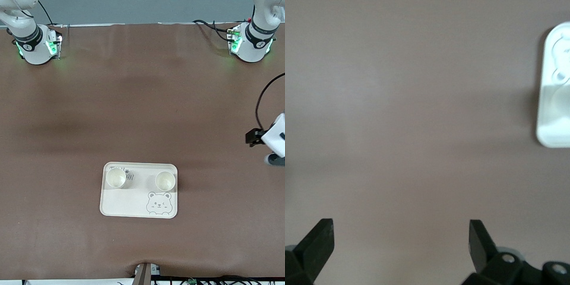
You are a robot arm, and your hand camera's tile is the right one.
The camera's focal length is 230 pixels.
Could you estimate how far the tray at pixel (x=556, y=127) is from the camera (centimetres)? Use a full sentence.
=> The camera is separated from the tray at pixel (x=556, y=127) by 44.9 cm.
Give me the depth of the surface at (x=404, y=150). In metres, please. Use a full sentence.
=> The surface at (x=404, y=150) appears at a camera distance of 0.472 m.
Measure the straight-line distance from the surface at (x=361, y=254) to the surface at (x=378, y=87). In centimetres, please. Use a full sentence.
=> A string stretched from the surface at (x=361, y=254) to the surface at (x=378, y=87) would measure 38.2 cm.
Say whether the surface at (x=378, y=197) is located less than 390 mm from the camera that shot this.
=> no
